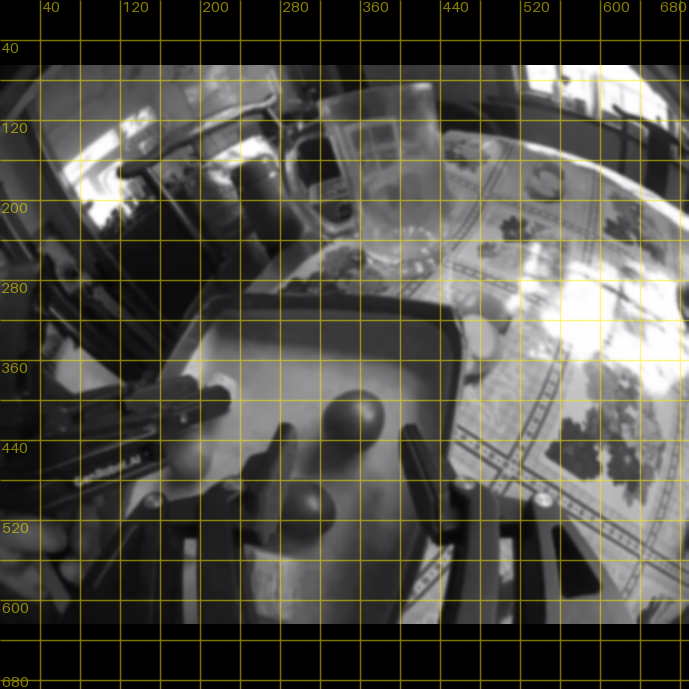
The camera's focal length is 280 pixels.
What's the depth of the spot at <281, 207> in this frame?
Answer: 13.2 inches.
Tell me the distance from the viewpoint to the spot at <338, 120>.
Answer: 5.5 inches.
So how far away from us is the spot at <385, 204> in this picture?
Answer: 7.2 inches.
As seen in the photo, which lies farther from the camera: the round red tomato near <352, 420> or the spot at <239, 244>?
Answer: The spot at <239, 244>.
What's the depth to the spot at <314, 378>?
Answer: 7.1 inches.
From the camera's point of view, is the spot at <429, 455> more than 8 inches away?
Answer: No.
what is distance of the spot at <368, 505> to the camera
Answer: 4.9 inches.
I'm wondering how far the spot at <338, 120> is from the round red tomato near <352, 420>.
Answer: 7.3 inches.
